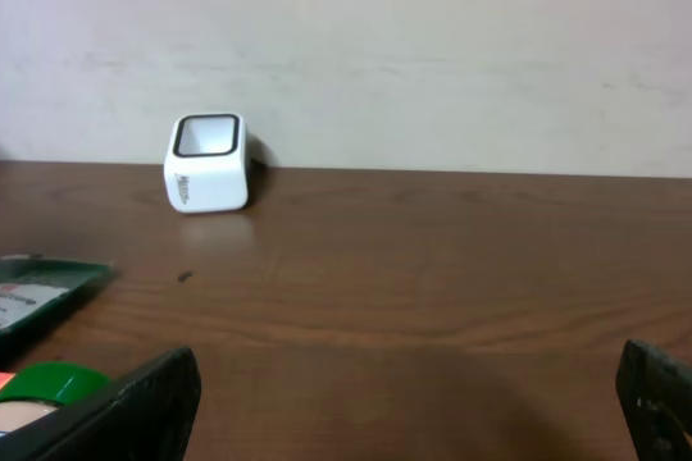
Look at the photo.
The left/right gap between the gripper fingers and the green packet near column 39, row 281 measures 31 cm left.
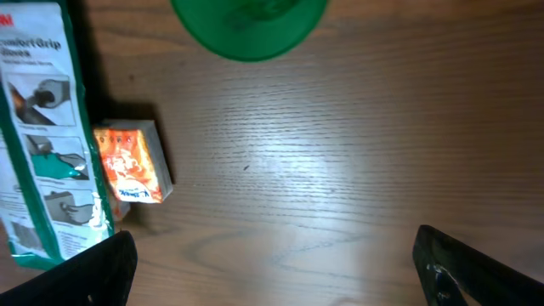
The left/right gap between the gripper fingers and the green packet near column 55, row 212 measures 20 cm left.
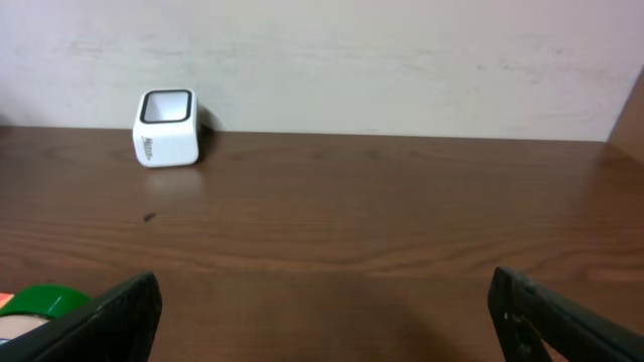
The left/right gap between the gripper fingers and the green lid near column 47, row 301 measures 18 cm left.
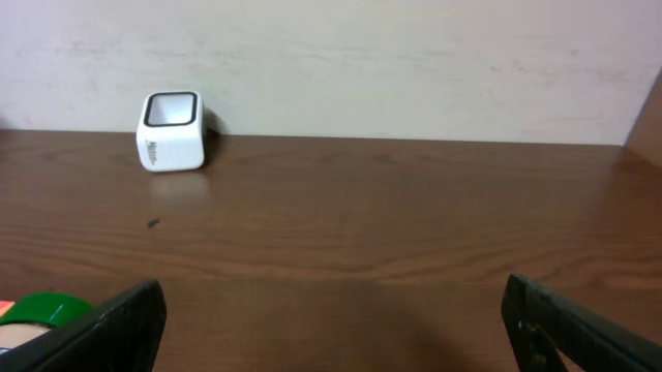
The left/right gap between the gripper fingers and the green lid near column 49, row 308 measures 18 cm left.
